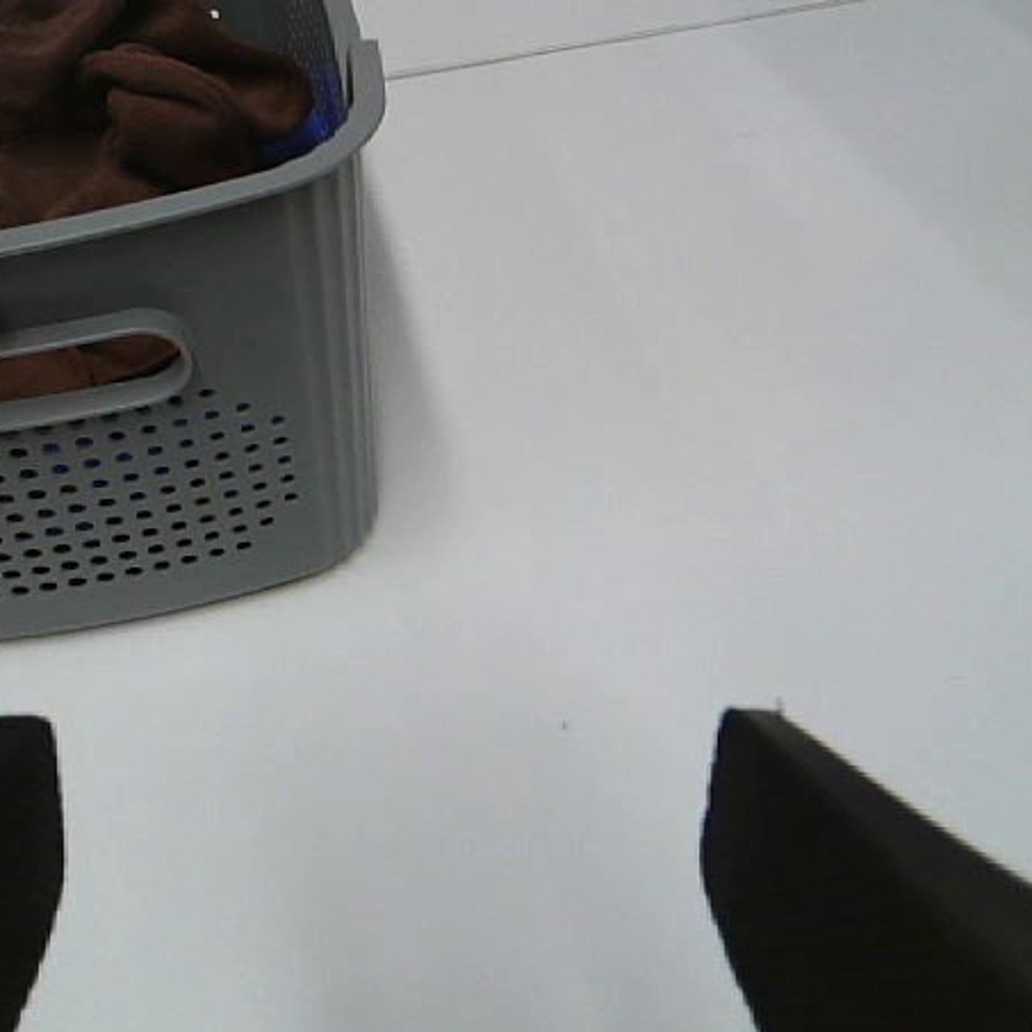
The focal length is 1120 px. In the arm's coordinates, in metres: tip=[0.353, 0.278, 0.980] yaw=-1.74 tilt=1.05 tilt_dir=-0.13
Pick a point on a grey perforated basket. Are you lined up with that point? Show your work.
Grey perforated basket: pixel (69, 488)
Spot straight below the gripper: below the image
Gap right in the image ≈ -0.109 m
Gap up in the image ≈ 0.182 m
Image right, in the arm's axes = (cos(yaw), sin(yaw)) = (cos(-1.74), sin(-1.74)) = (-0.168, -0.986)
Image up, in the arm's axes = (-sin(yaw), cos(yaw)) = (0.986, -0.168)
Move = gap right × image right + gap up × image up = -0.109 × (-0.168, -0.986) + 0.182 × (0.986, -0.168) = (0.198, 0.077) m
New position = tip + move = (0.353, 0.278) + (0.198, 0.077) = (0.551, 0.355) m
Distance to move = √(0.198² + 0.077²) = 0.212 m
Lined up (within 0.02 m)? 0.212 ≥ 0.02, so no
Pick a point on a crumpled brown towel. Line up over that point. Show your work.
Crumpled brown towel: pixel (92, 126)
Spot straight below the gripper: below the image
Gap right in the image ≈ -0.123 m
Gap up in the image ≈ 0.352 m
Image right, in the arm's axes = (cos(yaw), sin(yaw)) = (cos(-1.74), sin(-1.74)) = (-0.168, -0.986)
Image up, in the arm's axes = (-sin(yaw), cos(yaw)) = (0.986, -0.168)
Move = gap right × image right + gap up × image up = -0.123 × (-0.168, -0.986) + 0.352 × (0.986, -0.168) = (0.368, 0.062) m
New position = tip + move = (0.353, 0.278) + (0.368, 0.062) = (0.721, 0.340) m
Distance to move = √(0.368² + 0.062²) = 0.373 m
Lined up already (within 0.02 m)? 0.373 ≥ 0.02, so no
